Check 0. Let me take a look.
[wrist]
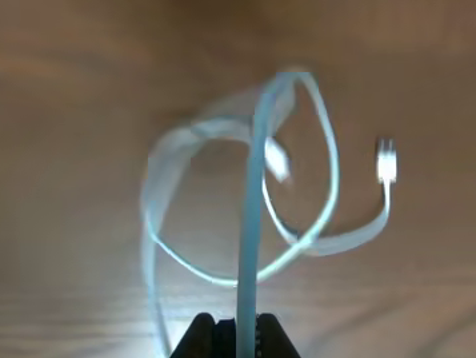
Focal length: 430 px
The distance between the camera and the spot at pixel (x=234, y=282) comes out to 298 mm.
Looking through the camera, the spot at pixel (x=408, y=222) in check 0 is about 312 mm away.
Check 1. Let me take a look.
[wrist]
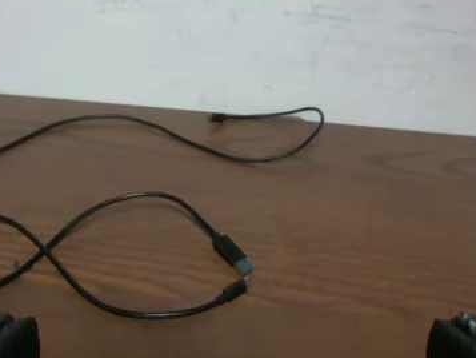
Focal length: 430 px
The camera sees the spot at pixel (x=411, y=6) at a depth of 533 mm.
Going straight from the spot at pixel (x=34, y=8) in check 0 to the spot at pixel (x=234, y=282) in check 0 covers 219 mm.
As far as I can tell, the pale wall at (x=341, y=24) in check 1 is 547 mm from the camera.
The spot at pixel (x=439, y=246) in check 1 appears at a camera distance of 395 mm.
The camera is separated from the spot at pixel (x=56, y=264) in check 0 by 281 mm.
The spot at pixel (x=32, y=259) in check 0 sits 279 mm from the camera.
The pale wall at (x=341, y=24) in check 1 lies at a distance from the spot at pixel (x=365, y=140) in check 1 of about 151 mm.
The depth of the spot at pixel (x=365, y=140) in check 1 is 574 mm.
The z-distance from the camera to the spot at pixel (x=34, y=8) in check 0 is 271 mm.
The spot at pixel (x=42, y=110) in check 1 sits 576 mm from the camera.
